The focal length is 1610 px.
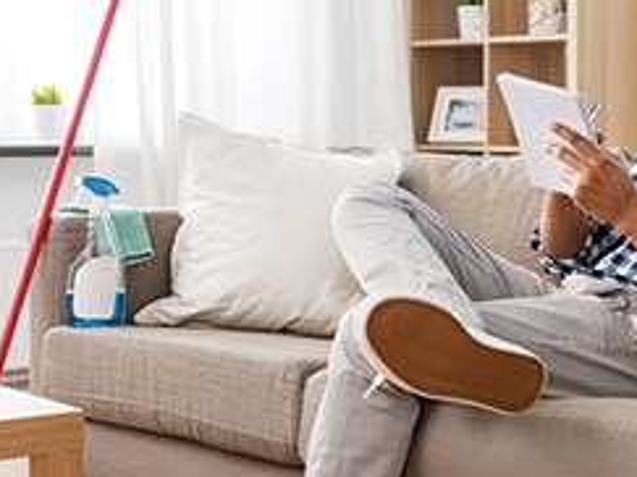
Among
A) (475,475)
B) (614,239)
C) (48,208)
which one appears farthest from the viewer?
(48,208)

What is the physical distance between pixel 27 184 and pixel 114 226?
4.82ft

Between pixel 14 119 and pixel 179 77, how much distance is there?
450 mm

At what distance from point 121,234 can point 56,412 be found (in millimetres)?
962

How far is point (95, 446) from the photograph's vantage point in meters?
2.70

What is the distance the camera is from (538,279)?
242 centimetres

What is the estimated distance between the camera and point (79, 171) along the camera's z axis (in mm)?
4344

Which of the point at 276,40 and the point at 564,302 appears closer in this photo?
the point at 564,302

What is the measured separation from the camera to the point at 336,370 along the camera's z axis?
2028mm

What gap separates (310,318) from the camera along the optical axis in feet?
8.86

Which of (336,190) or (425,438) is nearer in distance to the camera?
(425,438)

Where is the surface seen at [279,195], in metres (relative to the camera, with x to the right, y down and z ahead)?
(-0.07, -0.08, 2.83)

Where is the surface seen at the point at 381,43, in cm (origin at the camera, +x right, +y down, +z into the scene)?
(18, -56, 461)

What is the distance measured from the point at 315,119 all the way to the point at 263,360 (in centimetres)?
221

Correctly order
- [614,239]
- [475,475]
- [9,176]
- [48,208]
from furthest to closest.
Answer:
[9,176] > [48,208] > [614,239] > [475,475]

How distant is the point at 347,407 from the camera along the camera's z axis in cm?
201

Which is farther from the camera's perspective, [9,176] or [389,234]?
[9,176]

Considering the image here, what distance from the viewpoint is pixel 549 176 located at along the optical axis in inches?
85.5

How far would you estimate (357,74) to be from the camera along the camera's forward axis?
4.59 meters

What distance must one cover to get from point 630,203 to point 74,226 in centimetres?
113

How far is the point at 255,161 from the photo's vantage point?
9.53ft

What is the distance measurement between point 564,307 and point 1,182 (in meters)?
2.34

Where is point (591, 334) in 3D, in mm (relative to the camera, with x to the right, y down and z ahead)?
(359, 126, 2110)
